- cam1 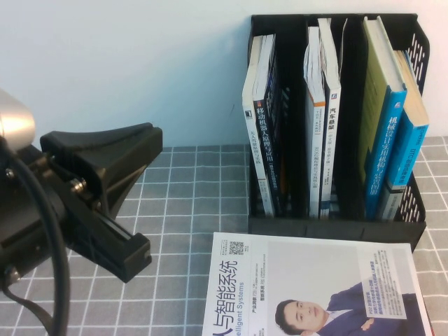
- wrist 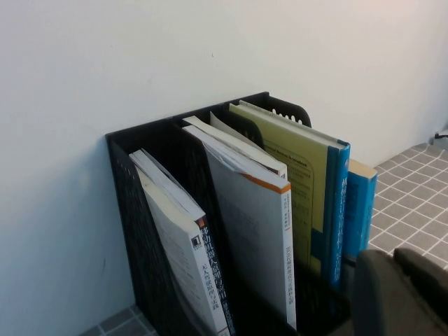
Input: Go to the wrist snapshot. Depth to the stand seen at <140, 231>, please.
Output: 503 millimeters
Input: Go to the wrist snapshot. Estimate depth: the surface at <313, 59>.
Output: 715 millimeters
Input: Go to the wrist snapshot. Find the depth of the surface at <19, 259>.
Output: 507 millimeters
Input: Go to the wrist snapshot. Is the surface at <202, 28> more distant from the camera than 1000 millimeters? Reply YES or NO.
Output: NO
